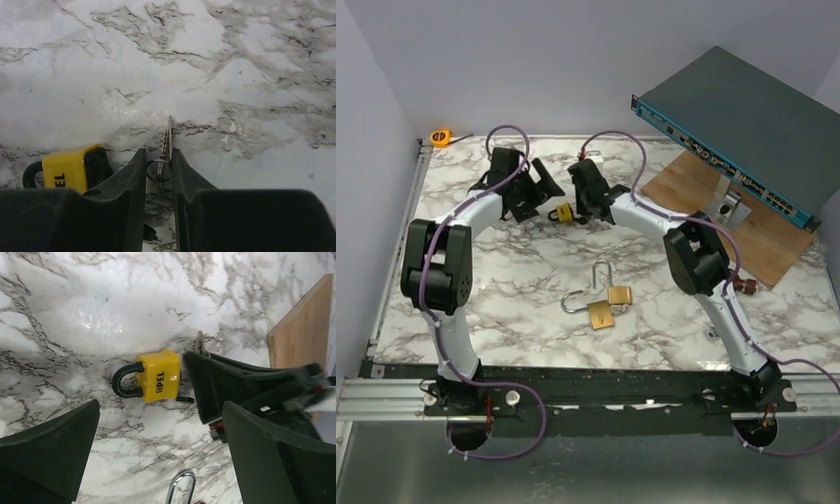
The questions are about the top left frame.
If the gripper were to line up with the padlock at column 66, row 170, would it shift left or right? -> Left
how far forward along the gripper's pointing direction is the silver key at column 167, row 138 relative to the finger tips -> 1.2 centimetres
